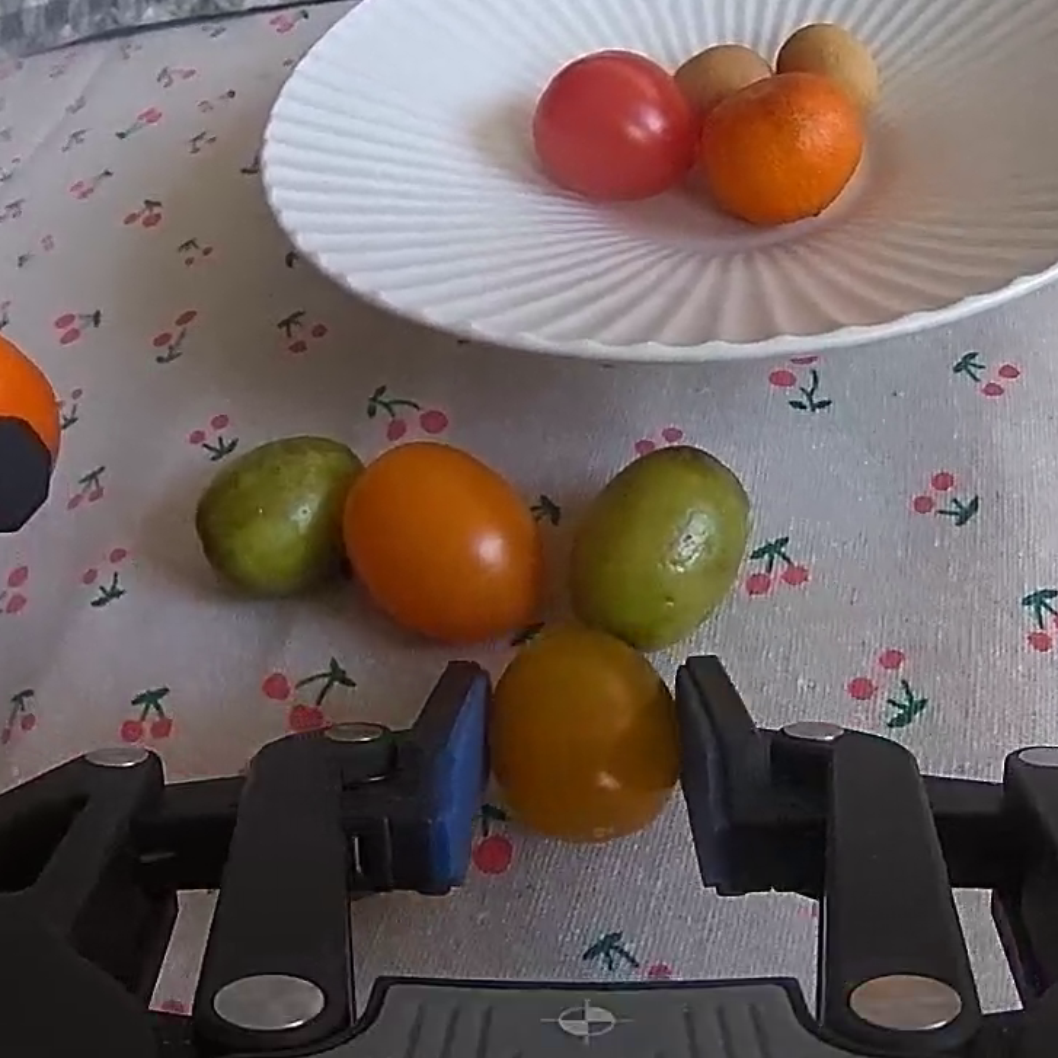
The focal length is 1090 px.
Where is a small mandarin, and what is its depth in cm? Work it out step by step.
Pixel: (782, 147)
Endpoints: (695, 159), (866, 141)
Span in pixels = sqrt((866 - 695)**2 + (159 - 141)**2) = 172 px
Physical span ~ 3.9 cm
Distance from the camera = focal length * physical span / span in pixels = 1090 * 3.9 / 172 = 24.7 cm
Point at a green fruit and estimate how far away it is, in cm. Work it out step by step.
Pixel: (280, 514)
Endpoints: (258, 597), (288, 438)
Span in pixels = sqrt((288 - 258)**2 + (597 - 438)**2) = 162 px
Physical span ~ 3.0 cm
Distance from the camera = focal length * physical span / span in pixels = 1090 * 3.0 / 162 = 20.2 cm
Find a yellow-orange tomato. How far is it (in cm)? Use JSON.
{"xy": [585, 732], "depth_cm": 12.6}
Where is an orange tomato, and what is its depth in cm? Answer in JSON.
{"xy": [444, 540], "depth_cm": 17.7}
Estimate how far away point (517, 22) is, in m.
0.293
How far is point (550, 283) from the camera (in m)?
0.211
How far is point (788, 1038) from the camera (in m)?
0.054
